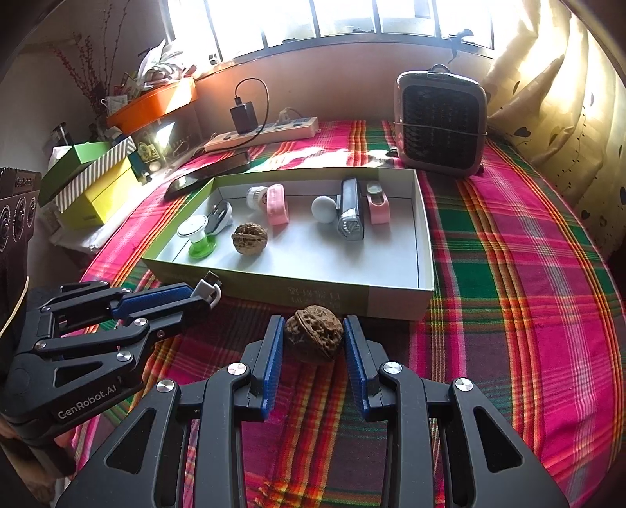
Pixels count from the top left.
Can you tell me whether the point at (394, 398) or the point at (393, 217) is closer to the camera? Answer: the point at (394, 398)
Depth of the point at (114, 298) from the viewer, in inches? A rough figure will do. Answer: 5 inches
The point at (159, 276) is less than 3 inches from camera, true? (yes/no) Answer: no
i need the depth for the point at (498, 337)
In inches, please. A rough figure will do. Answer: 5 inches
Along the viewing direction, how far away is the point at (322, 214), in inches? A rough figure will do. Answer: 9 inches
